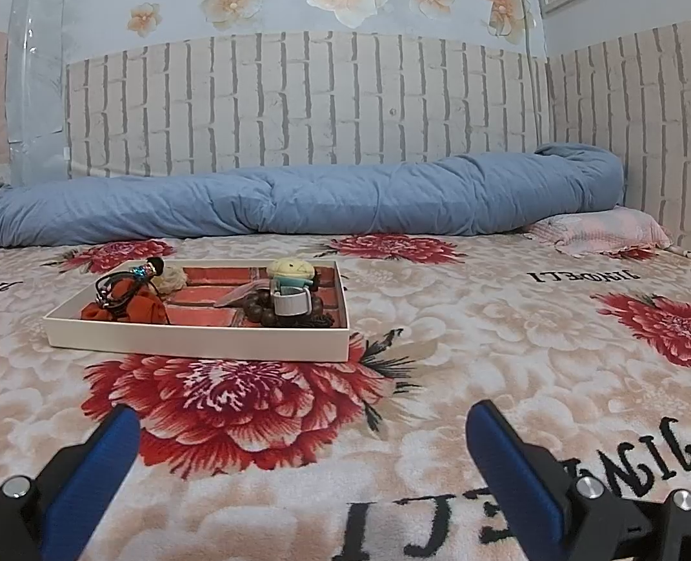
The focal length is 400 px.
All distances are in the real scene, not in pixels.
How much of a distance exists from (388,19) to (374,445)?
137.0 centimetres

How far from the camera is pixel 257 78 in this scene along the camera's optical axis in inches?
46.31

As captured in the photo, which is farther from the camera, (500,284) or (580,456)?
(500,284)

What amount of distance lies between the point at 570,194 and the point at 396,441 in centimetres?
89.4

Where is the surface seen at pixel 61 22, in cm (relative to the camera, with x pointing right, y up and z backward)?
(-103.4, 100.1, -97.2)

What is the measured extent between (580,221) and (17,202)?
1.47m

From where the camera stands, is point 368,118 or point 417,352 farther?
point 368,118

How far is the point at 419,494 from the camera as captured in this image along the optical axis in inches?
8.21

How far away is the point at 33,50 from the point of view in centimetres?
96.5

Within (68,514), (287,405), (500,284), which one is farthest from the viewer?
(500,284)

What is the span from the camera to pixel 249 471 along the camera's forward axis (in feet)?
0.73

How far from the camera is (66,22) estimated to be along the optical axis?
98.0cm

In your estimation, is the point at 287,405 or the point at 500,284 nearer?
the point at 287,405

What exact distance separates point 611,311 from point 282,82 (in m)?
1.16

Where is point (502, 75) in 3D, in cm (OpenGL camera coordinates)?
(60.2, 75.5, -126.1)

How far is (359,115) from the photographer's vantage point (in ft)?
4.12

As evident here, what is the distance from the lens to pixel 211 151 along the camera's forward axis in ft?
4.03

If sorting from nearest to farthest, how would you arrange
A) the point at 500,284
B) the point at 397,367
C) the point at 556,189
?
the point at 397,367 → the point at 500,284 → the point at 556,189

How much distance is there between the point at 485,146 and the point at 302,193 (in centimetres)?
80.5

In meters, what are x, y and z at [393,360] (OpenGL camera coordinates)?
(0.047, -0.076, -0.374)

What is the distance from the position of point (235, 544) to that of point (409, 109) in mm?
1347

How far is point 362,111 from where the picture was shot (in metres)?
1.25

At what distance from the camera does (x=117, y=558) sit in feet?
0.45
